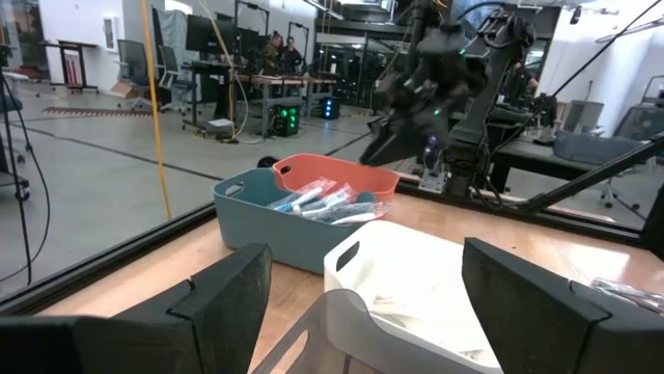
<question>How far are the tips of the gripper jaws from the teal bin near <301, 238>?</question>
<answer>Roughly 0.288 m.</answer>
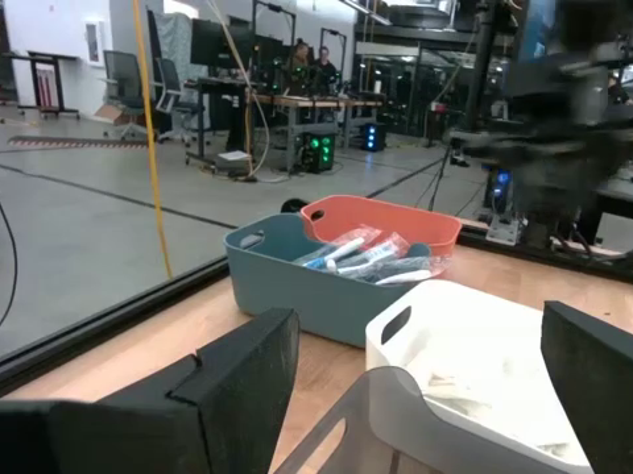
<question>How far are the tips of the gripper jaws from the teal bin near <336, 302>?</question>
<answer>Roughly 0.288 m.</answer>
